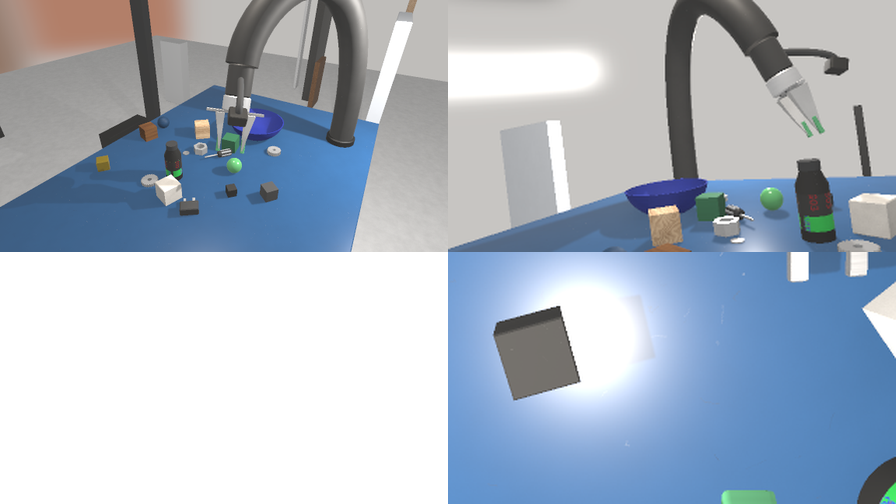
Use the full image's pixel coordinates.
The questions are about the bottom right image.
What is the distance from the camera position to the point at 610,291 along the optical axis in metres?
0.24

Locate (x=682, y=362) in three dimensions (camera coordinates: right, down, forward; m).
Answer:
(0.004, -0.006, 0.254)

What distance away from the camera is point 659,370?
253 mm

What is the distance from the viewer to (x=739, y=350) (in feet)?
0.85

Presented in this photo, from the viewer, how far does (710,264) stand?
0.25 meters

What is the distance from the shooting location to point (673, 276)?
0.24 m

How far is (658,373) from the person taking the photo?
0.832 ft

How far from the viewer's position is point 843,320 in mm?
263

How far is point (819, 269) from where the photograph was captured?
25.5cm

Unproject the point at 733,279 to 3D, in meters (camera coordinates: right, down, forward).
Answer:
(0.022, -0.037, 0.250)
